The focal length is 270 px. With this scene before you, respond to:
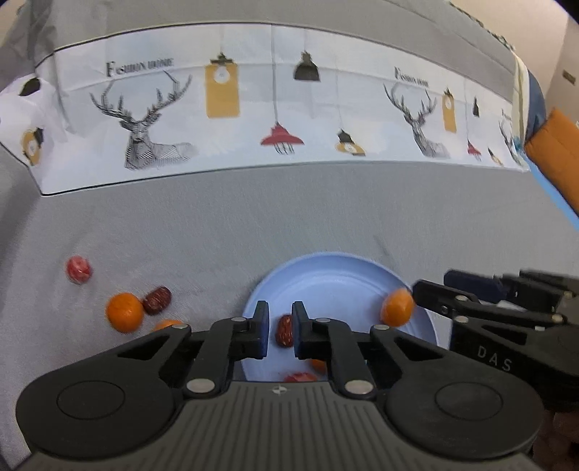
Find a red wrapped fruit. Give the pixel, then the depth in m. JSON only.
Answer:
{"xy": [78, 269], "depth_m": 0.225}

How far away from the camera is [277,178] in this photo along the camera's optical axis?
1.335 ft

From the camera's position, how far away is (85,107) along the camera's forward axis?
349 millimetres

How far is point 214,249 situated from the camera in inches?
11.99

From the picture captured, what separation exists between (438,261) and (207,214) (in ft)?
1.072

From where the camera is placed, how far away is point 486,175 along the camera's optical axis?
577 millimetres

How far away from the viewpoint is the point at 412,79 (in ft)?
1.742

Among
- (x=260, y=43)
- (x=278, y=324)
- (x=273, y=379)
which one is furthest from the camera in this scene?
(x=260, y=43)

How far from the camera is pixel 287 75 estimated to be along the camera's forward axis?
0.451 m

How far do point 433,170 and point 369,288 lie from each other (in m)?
0.393

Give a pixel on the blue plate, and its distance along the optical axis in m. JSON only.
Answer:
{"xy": [337, 279], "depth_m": 0.292}

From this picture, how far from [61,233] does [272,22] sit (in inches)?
20.11

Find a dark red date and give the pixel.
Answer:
(285, 330)

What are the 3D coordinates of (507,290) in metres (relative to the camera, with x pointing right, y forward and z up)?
(0.156, 0.137, -0.033)

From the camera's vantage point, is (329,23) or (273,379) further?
(329,23)

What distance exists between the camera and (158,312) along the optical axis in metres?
0.238

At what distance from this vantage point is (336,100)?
1.623ft

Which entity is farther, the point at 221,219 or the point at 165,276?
the point at 221,219

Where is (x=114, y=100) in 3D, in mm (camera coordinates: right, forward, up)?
(-306, 369, 258)

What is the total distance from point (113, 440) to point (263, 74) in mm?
538

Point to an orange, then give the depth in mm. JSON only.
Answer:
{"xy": [397, 306], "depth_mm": 250}

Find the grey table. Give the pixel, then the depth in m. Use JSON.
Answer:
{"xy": [253, 225], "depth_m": 0.338}
